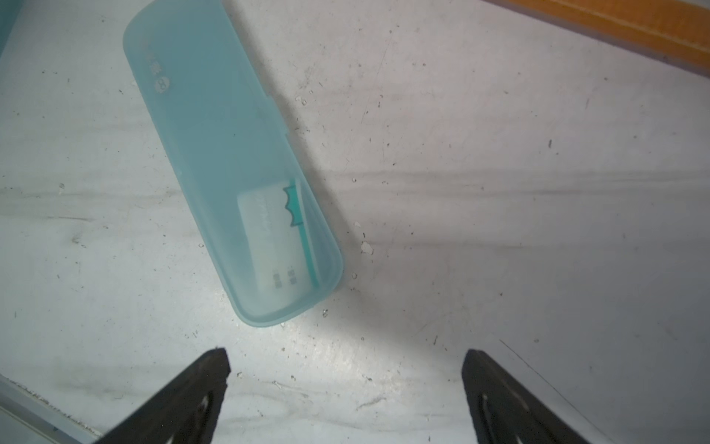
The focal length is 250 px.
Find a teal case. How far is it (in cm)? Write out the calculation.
Position in the image: (270, 241)
Edges: (177, 178), (287, 131)
Apparent size = √((287 - 177)² + (178 - 131)²) = 120 px
Actual size ≈ 7.9 cm
Depth = focal length × actual size / apparent size = 250 × 7.9 / 120 = 16.5 cm
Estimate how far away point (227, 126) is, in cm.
16.6
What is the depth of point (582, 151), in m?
0.150
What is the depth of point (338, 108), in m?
0.165
